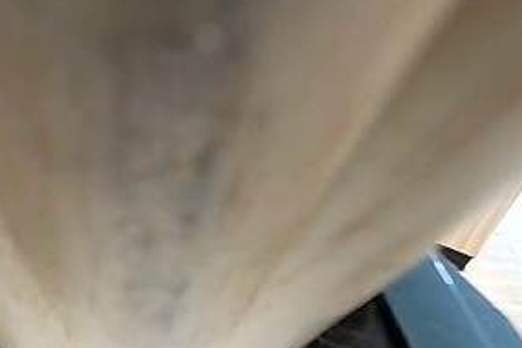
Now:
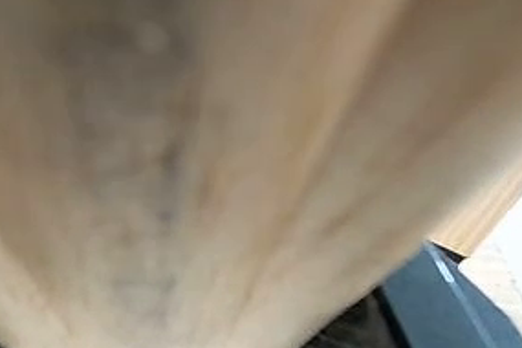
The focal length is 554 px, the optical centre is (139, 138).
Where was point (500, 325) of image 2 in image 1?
on the gripper
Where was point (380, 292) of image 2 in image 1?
on the gripper
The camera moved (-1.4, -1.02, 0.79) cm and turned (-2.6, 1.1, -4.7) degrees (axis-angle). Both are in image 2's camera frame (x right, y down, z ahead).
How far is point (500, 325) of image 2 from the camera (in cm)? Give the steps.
Same point in image 1: it moves with the camera, so can't triangulate
Estimated depth: about 6.0 cm
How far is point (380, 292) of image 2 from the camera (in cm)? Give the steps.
Same point in image 1: it moves with the camera, so can't triangulate
Estimated depth: about 6.2 cm
